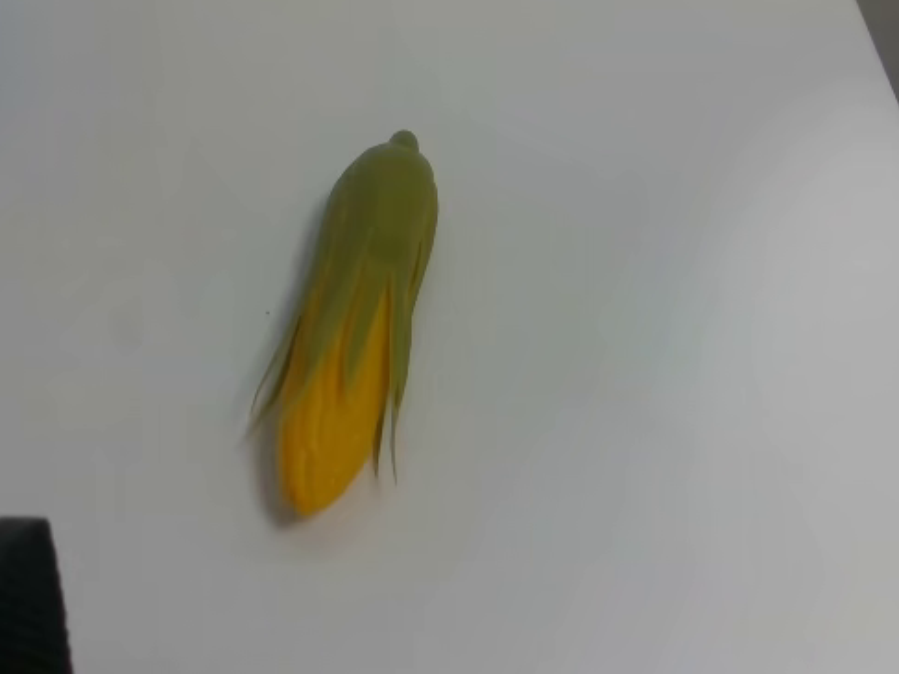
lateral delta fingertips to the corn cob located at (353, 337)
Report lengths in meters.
My estimate is 0.06 m left.
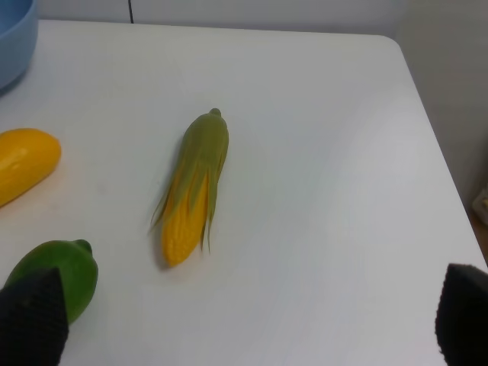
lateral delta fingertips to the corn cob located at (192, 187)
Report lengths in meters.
My estimate is 0.05 m left.
